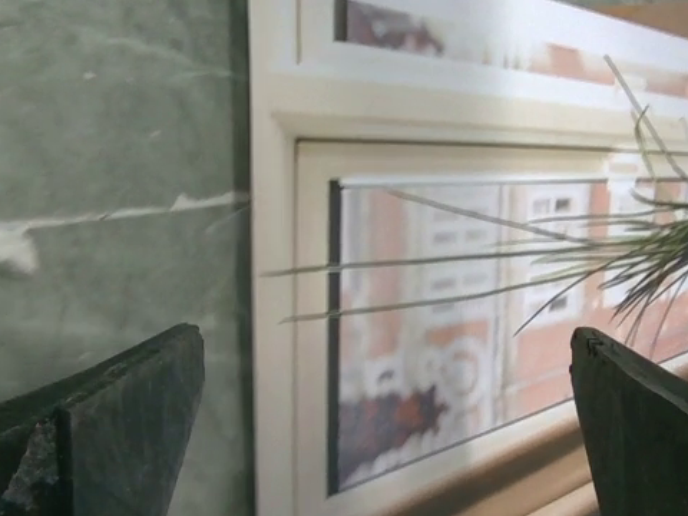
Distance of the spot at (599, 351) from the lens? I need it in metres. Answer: 0.120 metres
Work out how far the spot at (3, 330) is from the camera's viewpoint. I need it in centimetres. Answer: 15.0 centimetres
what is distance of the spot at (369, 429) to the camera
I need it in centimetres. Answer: 21.1 centimetres
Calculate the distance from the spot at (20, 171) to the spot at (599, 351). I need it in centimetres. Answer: 13.2 centimetres
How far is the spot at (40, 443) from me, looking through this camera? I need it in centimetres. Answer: 8.9 centimetres
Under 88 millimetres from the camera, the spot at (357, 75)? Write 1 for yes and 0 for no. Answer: 0
